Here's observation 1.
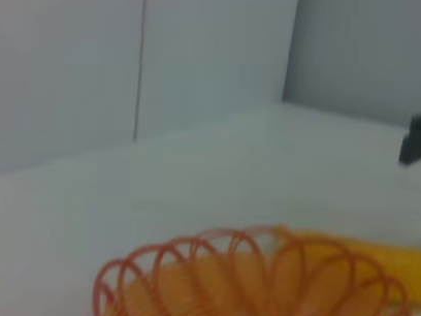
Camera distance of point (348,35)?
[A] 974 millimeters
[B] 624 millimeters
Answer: A
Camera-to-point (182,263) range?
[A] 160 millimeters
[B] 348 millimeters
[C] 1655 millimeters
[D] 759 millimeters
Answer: B
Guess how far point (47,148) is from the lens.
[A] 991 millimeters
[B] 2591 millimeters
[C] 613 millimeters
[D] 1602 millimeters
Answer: C
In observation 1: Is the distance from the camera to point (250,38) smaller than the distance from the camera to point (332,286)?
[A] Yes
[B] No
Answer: B
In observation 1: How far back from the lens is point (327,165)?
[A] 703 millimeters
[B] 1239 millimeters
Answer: A
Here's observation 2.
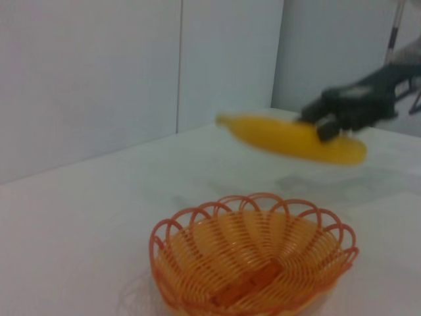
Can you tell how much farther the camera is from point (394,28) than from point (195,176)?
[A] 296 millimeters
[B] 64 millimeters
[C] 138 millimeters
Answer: A
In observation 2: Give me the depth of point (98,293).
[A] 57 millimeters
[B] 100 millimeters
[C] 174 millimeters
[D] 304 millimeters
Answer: D
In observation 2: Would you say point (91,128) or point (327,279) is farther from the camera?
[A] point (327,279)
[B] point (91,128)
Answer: B
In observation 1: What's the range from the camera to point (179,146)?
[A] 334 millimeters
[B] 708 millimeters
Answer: B
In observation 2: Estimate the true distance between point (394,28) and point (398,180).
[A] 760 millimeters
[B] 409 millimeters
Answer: B
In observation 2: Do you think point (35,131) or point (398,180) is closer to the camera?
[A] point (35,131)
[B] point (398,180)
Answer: A
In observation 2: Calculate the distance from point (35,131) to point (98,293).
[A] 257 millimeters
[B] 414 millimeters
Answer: A
